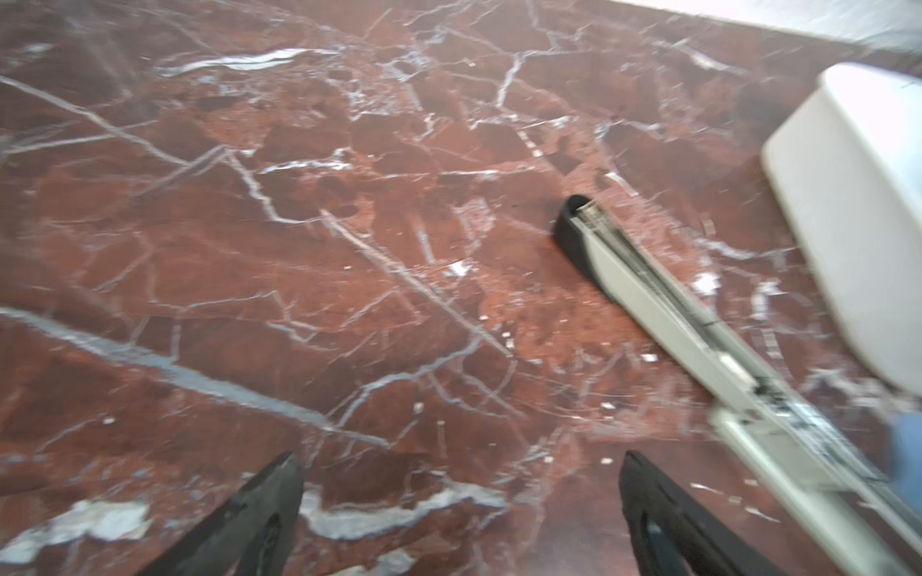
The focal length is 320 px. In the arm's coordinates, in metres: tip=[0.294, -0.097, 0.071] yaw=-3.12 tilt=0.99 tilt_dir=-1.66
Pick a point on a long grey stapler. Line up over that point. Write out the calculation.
Long grey stapler: at (649, 299)
Spot straight below the gripper: (433, 476)
Gap right in the picture: about 0.115 m
Gap up in the picture: about 0.081 m
Picture right, in the arm's axes = (cos(yaw), sin(yaw)) = (cos(-3.12), sin(-3.12)) = (-1.000, -0.022)
Picture up, in the arm's axes = (-sin(yaw), cos(yaw)) = (0.022, -1.000)
Move = gap right * picture right + gap up * picture up = 0.115 * (-1.000, -0.022) + 0.081 * (0.022, -1.000) = (-0.113, -0.084) m
Goal = tip + move = (0.294, -0.097) + (-0.113, -0.084) = (0.181, -0.181) m
Distance to move = sqrt((-0.113)^2 + (-0.084)^2) = 0.141 m
Lined up already (within 0.02 m)? 0.141 >= 0.02, so no
